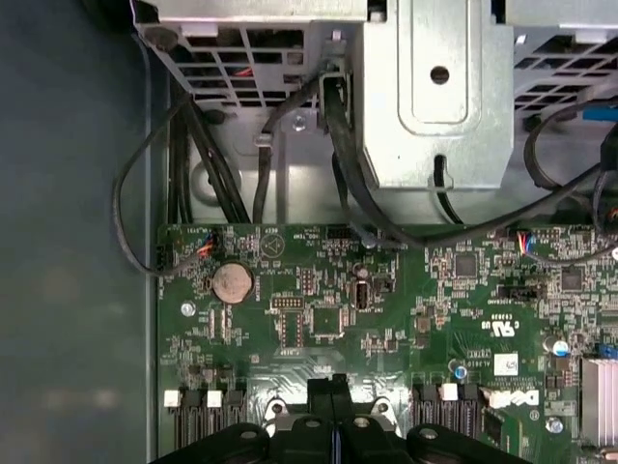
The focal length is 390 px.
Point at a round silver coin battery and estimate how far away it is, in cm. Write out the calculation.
Position in the image: (232, 282)
Edges: (217, 297), (247, 267)
Apparent size = sqrt((247 - 217)^2 + (297 - 267)^2) = 42 px
Physical size: about 2.2 cm
Distance from the camera = focal length * physical size / apparent size = 390 * 2.2 / 42 = 20.4 cm
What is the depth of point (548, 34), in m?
0.13
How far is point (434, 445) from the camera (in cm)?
9.9
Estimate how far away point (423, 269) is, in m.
0.20
